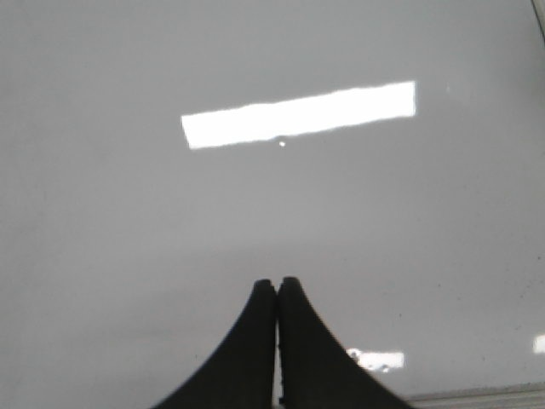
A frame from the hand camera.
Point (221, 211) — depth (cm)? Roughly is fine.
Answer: The camera is 23 cm from point (221, 211).
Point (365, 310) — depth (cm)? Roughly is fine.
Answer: The camera is 21 cm from point (365, 310).
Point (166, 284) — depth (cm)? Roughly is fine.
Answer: The camera is 22 cm from point (166, 284).
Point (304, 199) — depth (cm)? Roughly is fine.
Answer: The camera is 23 cm from point (304, 199).
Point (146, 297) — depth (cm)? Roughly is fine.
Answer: The camera is 22 cm from point (146, 297).
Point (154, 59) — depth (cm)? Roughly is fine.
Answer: The camera is 26 cm from point (154, 59).
